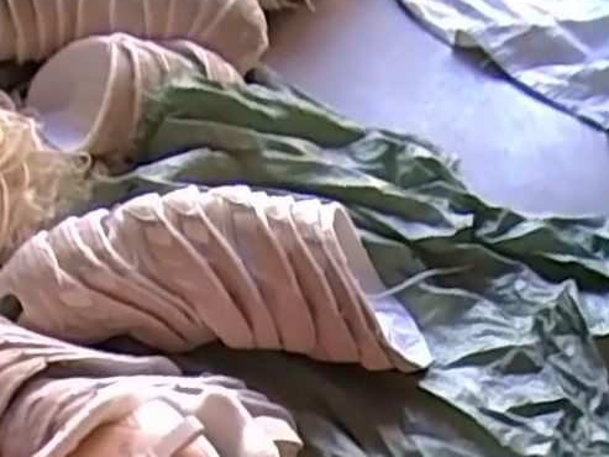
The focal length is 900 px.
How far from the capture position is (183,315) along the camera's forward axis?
95.8 centimetres

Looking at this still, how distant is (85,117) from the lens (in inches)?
46.86

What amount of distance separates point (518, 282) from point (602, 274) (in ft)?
0.36

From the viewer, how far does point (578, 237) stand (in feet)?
3.72

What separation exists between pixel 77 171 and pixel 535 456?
0.65 m

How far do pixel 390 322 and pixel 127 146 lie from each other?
0.40 metres

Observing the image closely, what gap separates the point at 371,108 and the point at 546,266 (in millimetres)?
453

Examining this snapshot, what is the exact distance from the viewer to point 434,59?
4.557ft

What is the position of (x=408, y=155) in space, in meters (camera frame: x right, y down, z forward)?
(0.133, -0.094, 1.153)

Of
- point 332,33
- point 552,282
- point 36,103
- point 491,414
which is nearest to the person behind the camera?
point 491,414

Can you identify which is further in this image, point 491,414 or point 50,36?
point 50,36

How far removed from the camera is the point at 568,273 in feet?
3.54

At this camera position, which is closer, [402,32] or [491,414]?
[491,414]

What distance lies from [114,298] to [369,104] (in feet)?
2.02

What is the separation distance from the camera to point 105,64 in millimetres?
1146

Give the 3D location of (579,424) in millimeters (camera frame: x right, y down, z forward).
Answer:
(294, 209, 944)

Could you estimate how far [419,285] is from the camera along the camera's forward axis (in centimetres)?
105.7

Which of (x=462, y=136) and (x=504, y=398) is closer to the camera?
(x=504, y=398)

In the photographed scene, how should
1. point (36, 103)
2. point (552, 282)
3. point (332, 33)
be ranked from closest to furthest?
point (552, 282), point (36, 103), point (332, 33)

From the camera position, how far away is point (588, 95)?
1.32 metres

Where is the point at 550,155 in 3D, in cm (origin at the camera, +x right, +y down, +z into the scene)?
(35.0, -10.5, 126.7)

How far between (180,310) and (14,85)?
19.64 inches

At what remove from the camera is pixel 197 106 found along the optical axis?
1.12 m
